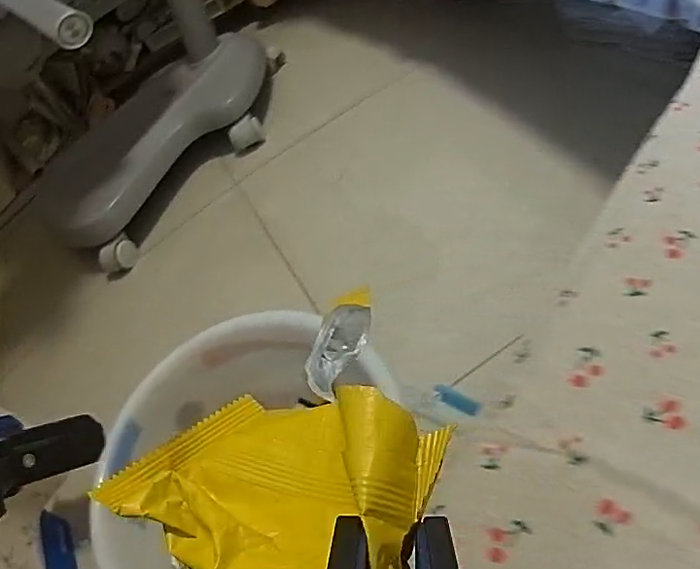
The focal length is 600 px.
Tell me the distance between the camera and the crinkled yellow wrapper at (272, 477). Report lengths in metres. No need to be exact.
Answer:
Roughly 0.14 meters
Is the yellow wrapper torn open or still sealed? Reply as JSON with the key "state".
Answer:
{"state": "torn open"}
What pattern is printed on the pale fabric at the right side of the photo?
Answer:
The fabric has a pattern of small red cherries with green leaves.
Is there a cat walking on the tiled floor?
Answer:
No, there isn't.
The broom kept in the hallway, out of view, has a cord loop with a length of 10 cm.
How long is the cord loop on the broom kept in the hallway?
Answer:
10 cm
